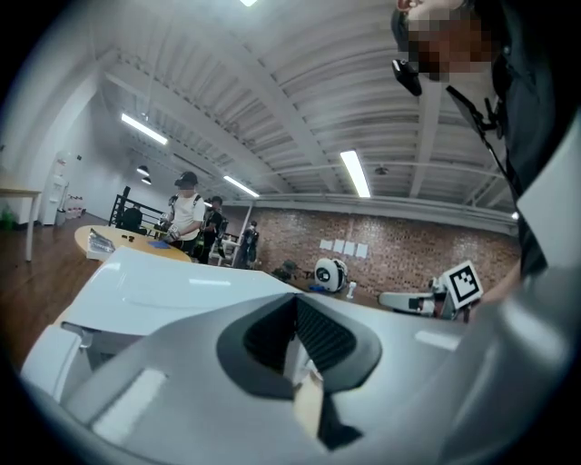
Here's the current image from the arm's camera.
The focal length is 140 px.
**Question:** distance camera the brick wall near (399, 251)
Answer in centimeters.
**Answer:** 235.5 cm

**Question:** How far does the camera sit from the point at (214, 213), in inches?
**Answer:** 86.2 in

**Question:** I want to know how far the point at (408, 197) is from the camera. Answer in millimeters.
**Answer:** 2348 mm

